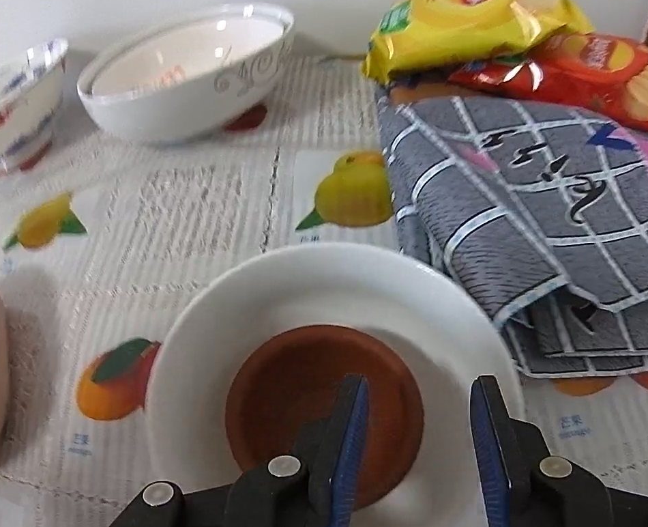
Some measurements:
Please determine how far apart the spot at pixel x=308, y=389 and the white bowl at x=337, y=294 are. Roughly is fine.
38 millimeters

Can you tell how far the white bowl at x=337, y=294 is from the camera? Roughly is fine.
165 millimeters

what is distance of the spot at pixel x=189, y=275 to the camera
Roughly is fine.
236 millimeters

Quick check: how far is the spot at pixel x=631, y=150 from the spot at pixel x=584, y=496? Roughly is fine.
246 millimeters

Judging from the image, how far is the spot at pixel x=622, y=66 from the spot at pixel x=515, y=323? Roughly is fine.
257 millimeters

